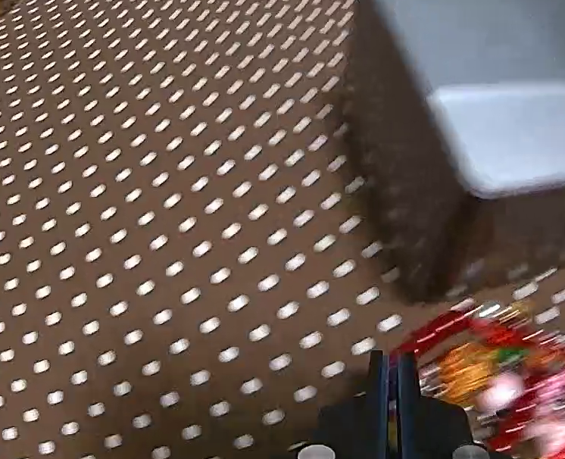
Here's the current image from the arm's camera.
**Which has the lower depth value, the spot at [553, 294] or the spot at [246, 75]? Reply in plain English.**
The spot at [553, 294] sits closer.

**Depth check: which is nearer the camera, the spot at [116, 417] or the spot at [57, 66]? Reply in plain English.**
The spot at [116, 417] is nearer the lens.

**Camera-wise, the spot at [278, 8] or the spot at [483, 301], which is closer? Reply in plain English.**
The spot at [483, 301], by the look of it.

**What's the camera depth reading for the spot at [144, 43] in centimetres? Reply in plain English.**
I'd say 22.0 centimetres.

